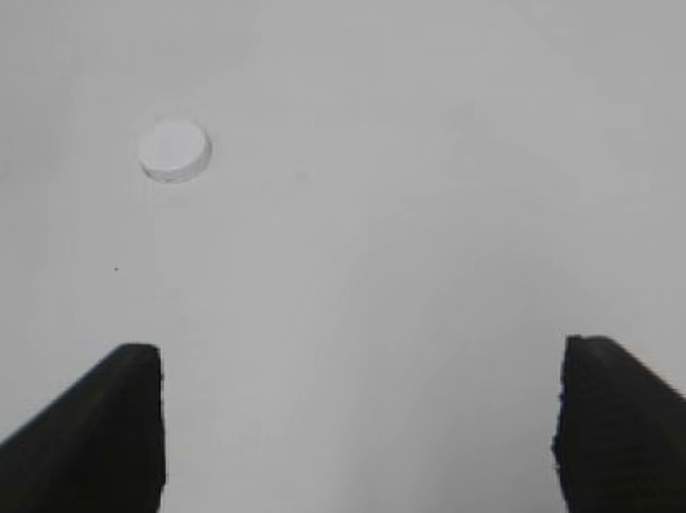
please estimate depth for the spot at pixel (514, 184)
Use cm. 45 cm from the camera.
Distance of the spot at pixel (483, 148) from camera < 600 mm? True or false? true
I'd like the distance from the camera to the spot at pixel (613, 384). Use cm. The camera is 10 cm from the spot at pixel (613, 384).
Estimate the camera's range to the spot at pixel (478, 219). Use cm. I'd estimate 43 cm.
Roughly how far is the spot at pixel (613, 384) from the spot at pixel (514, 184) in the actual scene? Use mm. About 355 mm apart.
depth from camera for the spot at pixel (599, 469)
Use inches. Estimated at 4 in.
